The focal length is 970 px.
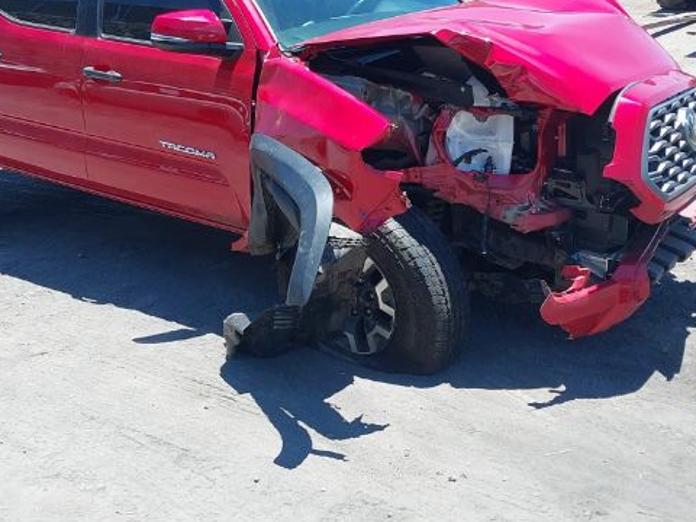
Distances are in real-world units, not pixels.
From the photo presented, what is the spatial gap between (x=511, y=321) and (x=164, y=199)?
74.1 inches

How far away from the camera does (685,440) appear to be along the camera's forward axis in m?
3.85

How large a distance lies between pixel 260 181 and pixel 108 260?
196cm

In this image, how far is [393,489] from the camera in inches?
138

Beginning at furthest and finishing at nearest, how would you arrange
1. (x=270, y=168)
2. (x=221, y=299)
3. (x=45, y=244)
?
(x=45, y=244)
(x=221, y=299)
(x=270, y=168)

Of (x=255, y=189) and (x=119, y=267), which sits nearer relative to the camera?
(x=255, y=189)

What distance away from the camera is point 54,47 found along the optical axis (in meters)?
5.25

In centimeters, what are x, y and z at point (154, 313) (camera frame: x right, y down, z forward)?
(-102, 28, 506)

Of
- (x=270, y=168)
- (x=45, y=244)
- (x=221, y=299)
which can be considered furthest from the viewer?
(x=45, y=244)

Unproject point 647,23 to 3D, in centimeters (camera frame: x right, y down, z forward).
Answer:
(418, -333, 1377)

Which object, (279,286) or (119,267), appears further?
(119,267)

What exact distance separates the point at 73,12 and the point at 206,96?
1177 mm

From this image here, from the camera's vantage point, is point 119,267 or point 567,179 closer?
point 567,179

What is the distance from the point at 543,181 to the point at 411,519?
1.60m

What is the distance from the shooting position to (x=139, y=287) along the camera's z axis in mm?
5414

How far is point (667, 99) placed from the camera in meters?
4.20

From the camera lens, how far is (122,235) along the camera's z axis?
6.31 metres

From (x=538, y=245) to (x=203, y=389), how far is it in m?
1.59

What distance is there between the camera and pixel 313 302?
430 cm

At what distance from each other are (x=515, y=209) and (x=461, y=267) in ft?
1.75

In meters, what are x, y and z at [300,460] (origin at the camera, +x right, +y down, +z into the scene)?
(-0.18, 0.75, 3.71)

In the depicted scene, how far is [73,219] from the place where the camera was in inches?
264

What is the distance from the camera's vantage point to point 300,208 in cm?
397
